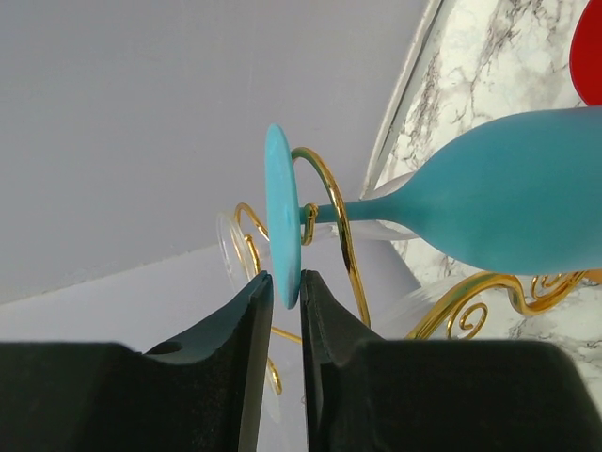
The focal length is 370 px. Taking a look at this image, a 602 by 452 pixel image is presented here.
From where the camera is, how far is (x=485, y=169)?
0.150 m

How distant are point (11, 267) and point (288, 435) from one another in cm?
44.3

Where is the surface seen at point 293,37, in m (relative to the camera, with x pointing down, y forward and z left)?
(-0.234, 0.443, 0.013)

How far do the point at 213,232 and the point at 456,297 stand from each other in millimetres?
503

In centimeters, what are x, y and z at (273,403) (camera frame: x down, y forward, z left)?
(24.3, 51.8, 4.4)

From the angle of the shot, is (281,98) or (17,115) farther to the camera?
(281,98)

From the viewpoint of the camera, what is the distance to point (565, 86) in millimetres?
355

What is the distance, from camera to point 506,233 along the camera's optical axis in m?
0.148

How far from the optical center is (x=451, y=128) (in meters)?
0.492

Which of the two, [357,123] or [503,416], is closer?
[503,416]

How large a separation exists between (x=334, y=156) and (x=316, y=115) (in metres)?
0.105

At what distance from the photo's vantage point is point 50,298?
563 mm

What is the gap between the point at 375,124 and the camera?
62.3 cm

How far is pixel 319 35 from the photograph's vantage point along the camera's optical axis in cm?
45.6

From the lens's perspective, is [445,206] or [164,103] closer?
[445,206]

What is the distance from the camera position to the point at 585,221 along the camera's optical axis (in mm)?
138

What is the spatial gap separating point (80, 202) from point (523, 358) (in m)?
0.550
